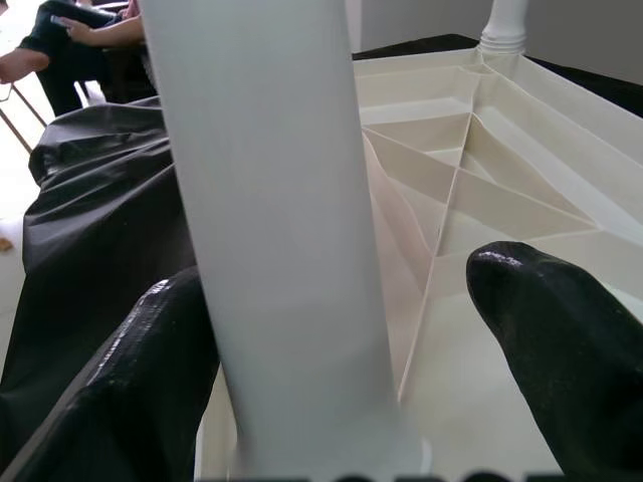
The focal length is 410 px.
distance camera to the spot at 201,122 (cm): 6.6
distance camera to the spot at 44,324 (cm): 22.8
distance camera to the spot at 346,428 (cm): 8.1
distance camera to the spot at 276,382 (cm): 7.4
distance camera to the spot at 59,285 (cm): 25.1
